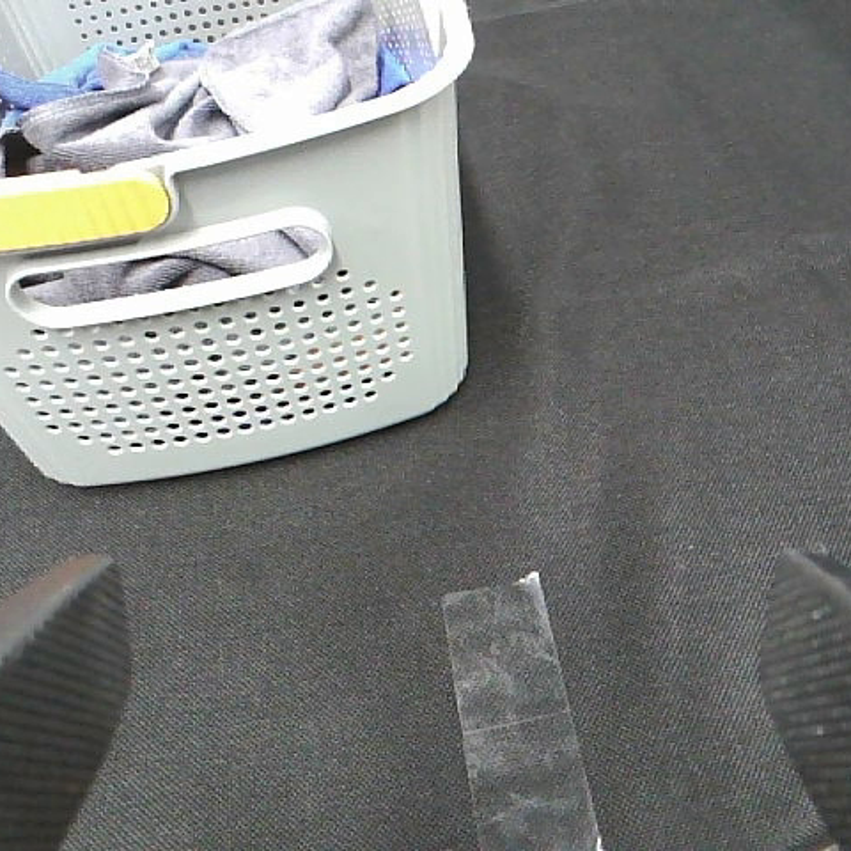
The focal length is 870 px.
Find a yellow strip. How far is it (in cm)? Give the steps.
Pixel: (64, 208)
Edge pixels: (20, 178), (27, 248)
Size in the image = √((27 - 20)² + (248 - 178)²) = 70 px
Real size ≈ 2.4 cm
Depth = focal length × real size / size in the image = 870 × 2.4 / 70 = 29.8 cm
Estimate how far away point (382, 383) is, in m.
0.42
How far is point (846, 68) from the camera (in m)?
0.63
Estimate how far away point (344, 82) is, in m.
0.50
